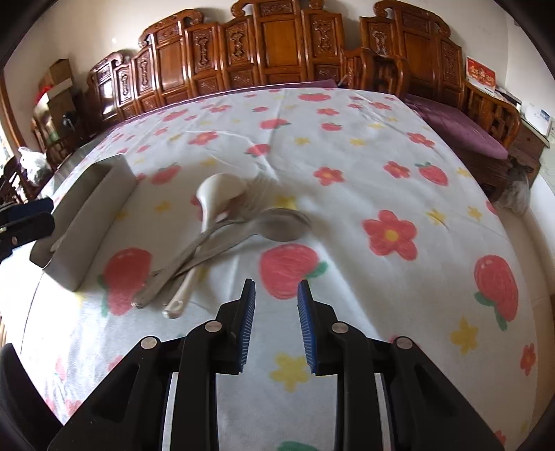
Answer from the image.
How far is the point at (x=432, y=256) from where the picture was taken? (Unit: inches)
Close to 6.0 inches.

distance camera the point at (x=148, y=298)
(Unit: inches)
Approximately 6.1 inches.

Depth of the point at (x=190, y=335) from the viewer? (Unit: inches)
It's 2.8 inches away.

